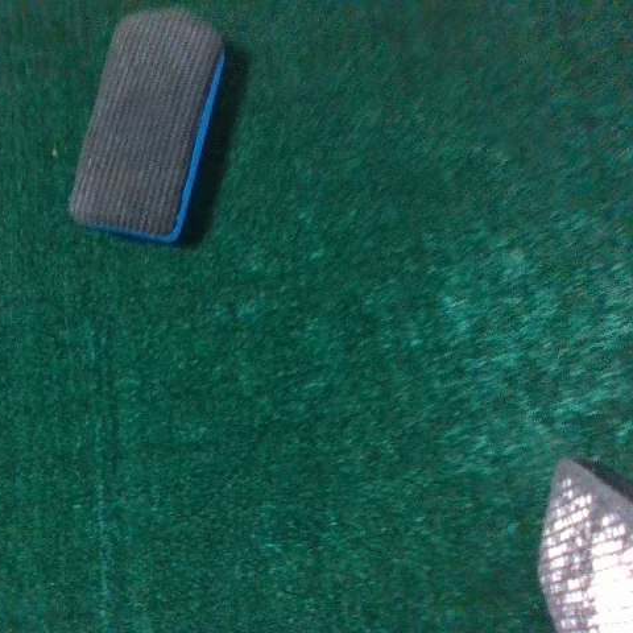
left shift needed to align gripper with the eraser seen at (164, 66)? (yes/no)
Yes
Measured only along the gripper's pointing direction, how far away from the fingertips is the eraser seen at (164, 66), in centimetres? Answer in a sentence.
In the gripper's forward direction, the gap from the tips to the eraser seen at (164, 66) measures 32 cm.
